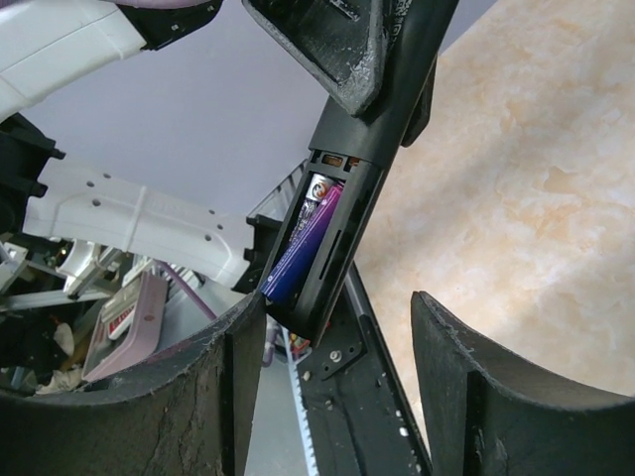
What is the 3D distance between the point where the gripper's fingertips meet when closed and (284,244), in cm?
2.9

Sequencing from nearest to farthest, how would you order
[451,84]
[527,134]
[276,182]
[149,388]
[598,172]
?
[149,388] → [598,172] → [527,134] → [451,84] → [276,182]

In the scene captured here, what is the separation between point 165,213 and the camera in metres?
0.41

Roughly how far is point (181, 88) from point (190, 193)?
0.621 ft

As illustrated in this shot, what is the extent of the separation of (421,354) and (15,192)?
0.36 metres

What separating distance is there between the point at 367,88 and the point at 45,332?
10.952ft

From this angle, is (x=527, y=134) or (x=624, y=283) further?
(x=527, y=134)

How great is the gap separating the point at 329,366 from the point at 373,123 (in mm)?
408

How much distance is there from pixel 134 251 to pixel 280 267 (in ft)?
1.04

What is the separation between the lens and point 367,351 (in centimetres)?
47.6

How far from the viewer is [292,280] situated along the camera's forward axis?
14.1 cm

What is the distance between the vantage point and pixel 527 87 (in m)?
0.49

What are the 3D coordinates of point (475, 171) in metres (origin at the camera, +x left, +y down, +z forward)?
(-0.185, -0.078, 0.487)

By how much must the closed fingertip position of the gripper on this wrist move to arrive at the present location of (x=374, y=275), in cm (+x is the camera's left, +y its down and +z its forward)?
(-6.4, 2.5, 38.0)

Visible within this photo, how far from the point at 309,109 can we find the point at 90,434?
70.7cm

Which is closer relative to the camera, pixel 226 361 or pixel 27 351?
pixel 226 361

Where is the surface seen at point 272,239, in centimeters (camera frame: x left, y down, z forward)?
(4.7, 0.2, 46.3)

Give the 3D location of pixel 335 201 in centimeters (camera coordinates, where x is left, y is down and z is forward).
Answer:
(-0.6, -1.2, 14.2)

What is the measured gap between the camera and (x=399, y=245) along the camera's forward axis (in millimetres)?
523

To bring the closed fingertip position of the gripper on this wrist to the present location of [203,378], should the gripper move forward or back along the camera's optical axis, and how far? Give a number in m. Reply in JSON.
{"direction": "back", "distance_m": 0.067}

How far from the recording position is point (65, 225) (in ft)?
1.27

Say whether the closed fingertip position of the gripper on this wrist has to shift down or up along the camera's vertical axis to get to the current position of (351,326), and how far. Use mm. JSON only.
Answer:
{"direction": "down", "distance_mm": 83}

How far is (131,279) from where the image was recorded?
3.162 feet

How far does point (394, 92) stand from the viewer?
132 mm

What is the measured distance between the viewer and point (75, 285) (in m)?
1.34

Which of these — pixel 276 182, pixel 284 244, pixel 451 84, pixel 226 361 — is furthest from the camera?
pixel 276 182

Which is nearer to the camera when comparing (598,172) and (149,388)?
(149,388)
